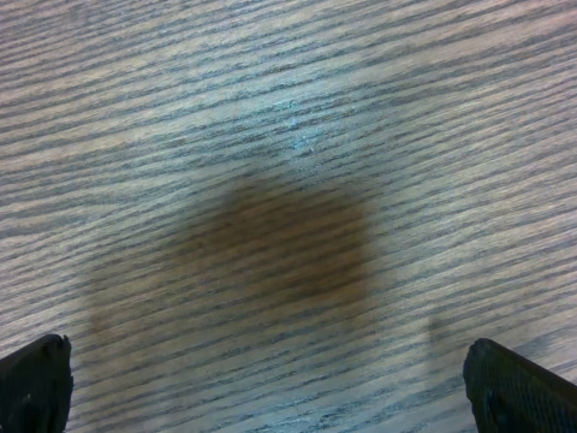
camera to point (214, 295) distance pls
Approx. 4.7 in
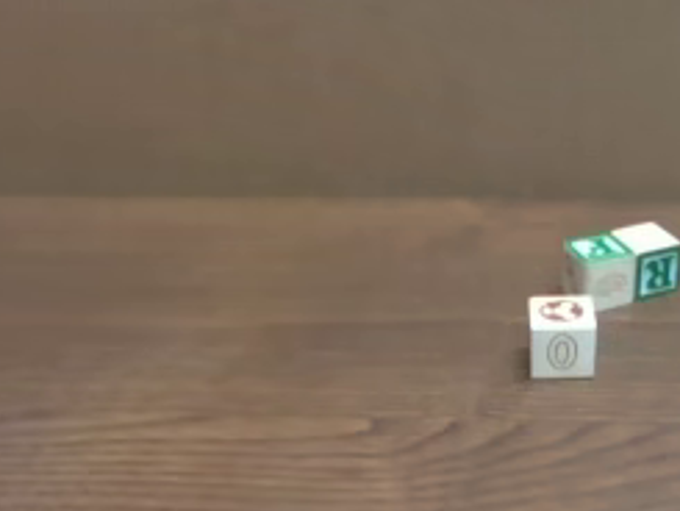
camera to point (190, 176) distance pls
Approx. 27.1 in
